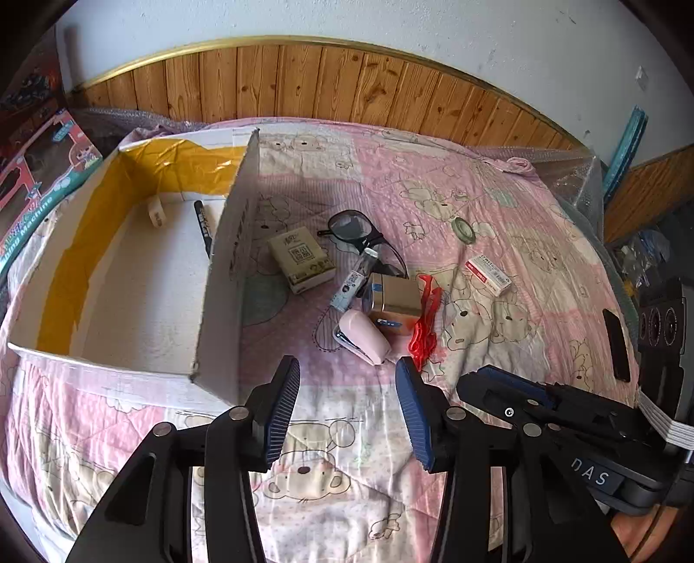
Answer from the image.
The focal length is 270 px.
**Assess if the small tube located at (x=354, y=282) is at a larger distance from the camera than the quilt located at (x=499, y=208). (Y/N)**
N

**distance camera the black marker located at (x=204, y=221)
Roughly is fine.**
323 millimetres

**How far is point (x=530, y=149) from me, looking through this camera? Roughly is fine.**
597 millimetres

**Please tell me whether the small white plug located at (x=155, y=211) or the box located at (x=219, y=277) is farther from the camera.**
the small white plug

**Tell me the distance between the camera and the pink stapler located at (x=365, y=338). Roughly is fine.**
246 millimetres

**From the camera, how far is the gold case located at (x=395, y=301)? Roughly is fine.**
260 millimetres

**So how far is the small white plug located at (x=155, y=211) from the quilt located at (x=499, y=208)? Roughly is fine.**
647 millimetres

